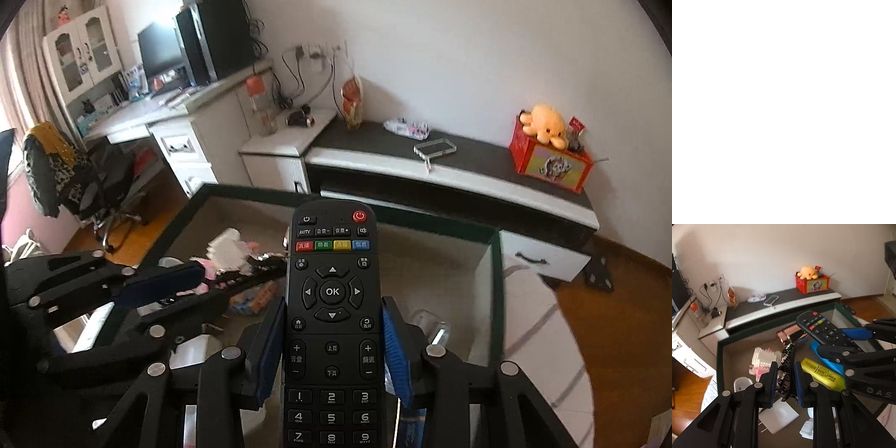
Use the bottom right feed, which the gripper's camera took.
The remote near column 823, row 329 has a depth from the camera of 13.5 cm.
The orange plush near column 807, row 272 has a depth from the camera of 85.2 cm.
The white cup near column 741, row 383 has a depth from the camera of 12.4 cm.
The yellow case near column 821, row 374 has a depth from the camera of 15.7 cm.
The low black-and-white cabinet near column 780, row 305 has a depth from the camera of 88.9 cm.
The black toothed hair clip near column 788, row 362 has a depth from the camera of 12.8 cm.
